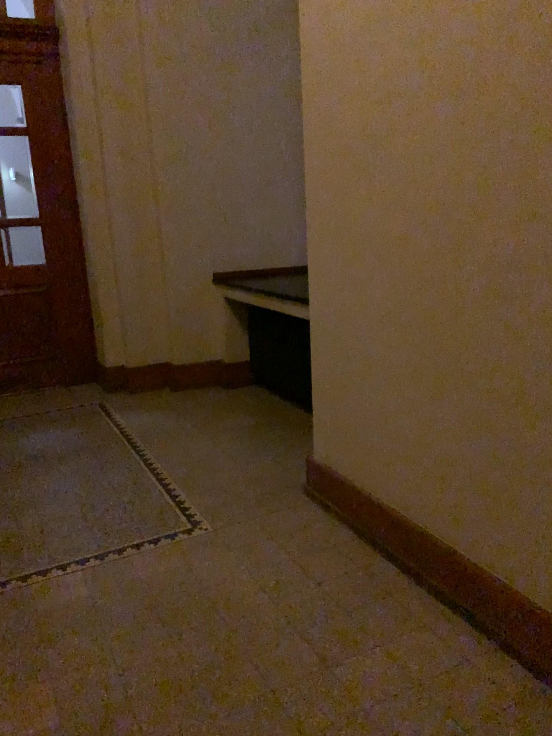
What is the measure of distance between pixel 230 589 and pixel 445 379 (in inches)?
45.5

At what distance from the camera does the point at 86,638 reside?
2.14 metres

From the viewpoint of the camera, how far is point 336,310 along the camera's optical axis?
270 centimetres

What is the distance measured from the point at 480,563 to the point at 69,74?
4.38 meters

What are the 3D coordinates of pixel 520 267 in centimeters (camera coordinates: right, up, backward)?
(70, 26, -175)

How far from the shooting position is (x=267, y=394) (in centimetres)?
477

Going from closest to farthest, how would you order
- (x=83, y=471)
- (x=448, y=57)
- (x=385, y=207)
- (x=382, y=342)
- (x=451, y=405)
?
1. (x=448, y=57)
2. (x=451, y=405)
3. (x=385, y=207)
4. (x=382, y=342)
5. (x=83, y=471)

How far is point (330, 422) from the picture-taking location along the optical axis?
2898 mm

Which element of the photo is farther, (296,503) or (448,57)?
(296,503)

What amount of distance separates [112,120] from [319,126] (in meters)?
2.61

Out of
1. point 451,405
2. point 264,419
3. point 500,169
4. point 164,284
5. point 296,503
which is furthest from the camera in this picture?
point 164,284

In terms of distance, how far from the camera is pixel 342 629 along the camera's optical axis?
2121mm

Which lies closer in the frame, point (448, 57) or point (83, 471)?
point (448, 57)

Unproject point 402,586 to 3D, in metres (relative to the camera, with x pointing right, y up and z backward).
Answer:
(0.49, -0.86, -2.34)

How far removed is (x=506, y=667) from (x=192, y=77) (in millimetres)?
4358

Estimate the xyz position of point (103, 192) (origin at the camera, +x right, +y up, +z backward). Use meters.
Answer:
(-1.33, 1.30, -4.75)

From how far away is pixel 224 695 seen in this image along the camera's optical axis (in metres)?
1.86

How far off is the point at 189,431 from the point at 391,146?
98.3 inches

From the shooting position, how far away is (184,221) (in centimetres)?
490

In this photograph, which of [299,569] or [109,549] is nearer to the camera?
[299,569]

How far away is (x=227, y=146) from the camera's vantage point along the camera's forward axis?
4859 mm

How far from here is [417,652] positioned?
6.55ft

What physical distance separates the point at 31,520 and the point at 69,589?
685mm
